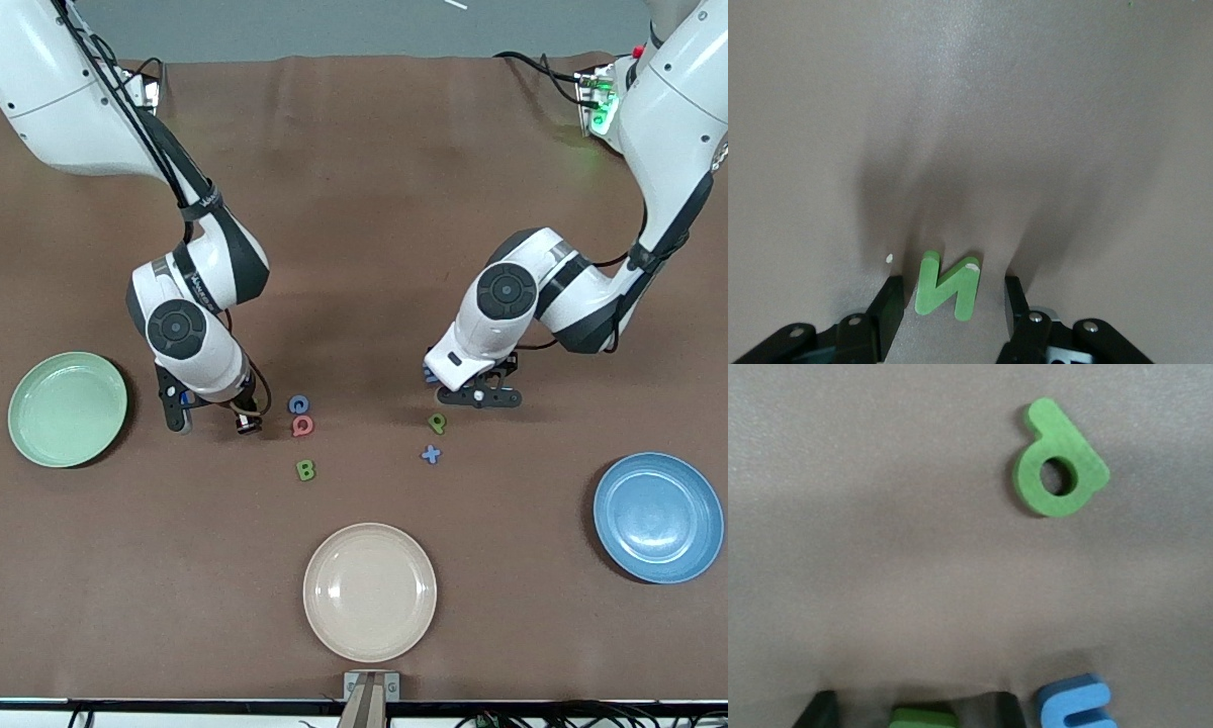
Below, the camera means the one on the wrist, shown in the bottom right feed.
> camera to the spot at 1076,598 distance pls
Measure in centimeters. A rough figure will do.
about 15 centimeters
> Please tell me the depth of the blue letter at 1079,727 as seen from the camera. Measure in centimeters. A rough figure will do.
about 15 centimeters
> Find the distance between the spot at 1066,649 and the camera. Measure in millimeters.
about 150 millimeters
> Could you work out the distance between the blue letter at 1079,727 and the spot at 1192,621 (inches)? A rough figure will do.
about 2 inches
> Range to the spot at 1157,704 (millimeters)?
about 156 millimeters
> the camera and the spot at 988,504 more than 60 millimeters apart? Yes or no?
yes
